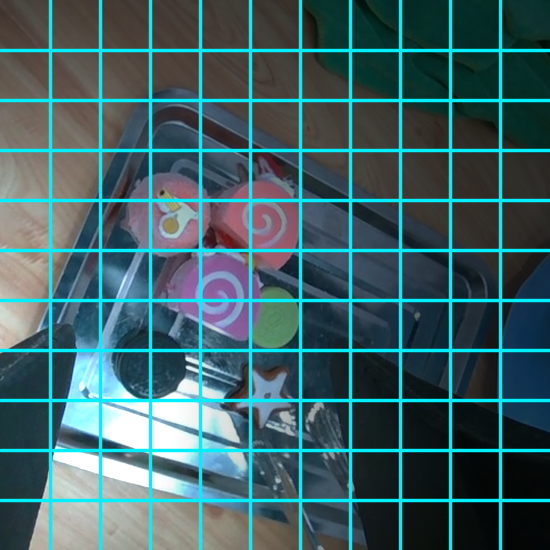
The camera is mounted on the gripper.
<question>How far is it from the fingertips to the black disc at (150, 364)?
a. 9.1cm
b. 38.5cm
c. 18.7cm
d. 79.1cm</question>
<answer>c</answer>
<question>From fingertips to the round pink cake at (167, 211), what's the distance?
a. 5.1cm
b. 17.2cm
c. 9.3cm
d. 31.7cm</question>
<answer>b</answer>
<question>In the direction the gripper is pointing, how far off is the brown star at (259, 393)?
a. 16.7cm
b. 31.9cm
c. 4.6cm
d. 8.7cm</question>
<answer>d</answer>
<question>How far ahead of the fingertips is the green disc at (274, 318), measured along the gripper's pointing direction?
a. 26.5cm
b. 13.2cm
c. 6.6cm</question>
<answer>b</answer>
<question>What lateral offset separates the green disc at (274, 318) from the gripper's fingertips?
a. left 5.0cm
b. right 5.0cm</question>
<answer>b</answer>
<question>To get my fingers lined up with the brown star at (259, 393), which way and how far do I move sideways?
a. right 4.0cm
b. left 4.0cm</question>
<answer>a</answer>
